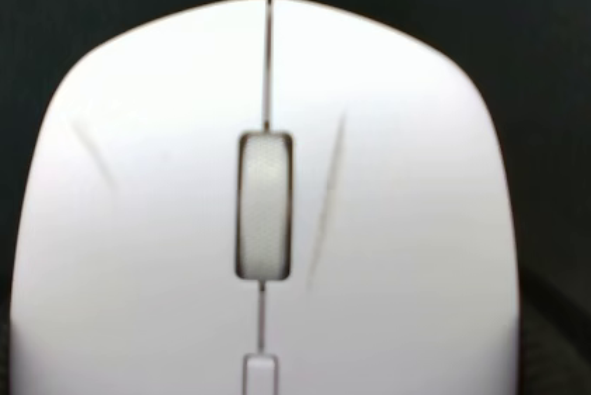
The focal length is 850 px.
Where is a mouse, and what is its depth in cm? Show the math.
Location: (267, 228)
Endpoints: (23, 205), (508, 205)
Apparent span = 508 - 23 = 485 px
Actual span ~ 5.3 cm
Distance = focal length * actual span / apparent span = 850 * 5.3 / 485 = 9.3 cm
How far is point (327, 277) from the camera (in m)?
0.092
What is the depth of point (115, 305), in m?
0.092
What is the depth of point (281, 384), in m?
0.091
